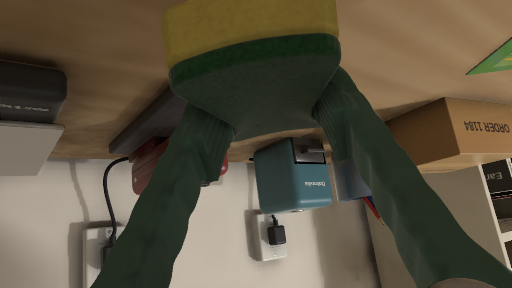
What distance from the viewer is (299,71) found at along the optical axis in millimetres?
129

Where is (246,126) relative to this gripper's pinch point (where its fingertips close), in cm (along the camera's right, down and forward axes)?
(-1.2, 1.0, 0.8)

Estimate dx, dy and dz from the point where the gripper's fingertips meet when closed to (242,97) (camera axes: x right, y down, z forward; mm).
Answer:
(-13, 0, -28)

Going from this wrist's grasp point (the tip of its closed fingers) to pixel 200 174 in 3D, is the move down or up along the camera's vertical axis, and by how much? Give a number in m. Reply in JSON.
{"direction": "down", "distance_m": 0.032}

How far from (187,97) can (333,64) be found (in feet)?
0.182

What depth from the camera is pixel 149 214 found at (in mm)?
111

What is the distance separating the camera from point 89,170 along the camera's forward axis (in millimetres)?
559

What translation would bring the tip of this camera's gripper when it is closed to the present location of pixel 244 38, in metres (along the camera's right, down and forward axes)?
(-0.011, -0.017, -0.054)

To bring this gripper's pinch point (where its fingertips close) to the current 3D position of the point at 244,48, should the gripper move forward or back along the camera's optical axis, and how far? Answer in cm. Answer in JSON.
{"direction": "back", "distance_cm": 5.6}

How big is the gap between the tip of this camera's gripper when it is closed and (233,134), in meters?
0.024

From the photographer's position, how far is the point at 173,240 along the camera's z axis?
0.118 metres

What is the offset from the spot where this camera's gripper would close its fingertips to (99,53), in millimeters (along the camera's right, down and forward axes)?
(-124, -49, 91)

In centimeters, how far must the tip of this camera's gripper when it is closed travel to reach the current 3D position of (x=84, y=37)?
15.3

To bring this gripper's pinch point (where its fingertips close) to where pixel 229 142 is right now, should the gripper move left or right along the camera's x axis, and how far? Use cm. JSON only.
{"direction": "left", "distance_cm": 2.0}

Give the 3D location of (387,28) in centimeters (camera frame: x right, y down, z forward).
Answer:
(10.6, -9.3, 28.5)

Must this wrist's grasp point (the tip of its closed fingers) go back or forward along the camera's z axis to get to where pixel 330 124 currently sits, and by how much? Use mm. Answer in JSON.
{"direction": "back", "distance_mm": 34}

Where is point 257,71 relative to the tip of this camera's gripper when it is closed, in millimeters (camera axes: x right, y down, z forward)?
(-6, -7, -48)

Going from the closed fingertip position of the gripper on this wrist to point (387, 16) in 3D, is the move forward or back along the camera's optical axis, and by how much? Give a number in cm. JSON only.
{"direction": "forward", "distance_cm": 9.2}

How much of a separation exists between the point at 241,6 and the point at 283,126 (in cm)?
8.7

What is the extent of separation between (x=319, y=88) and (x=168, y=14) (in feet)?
0.210
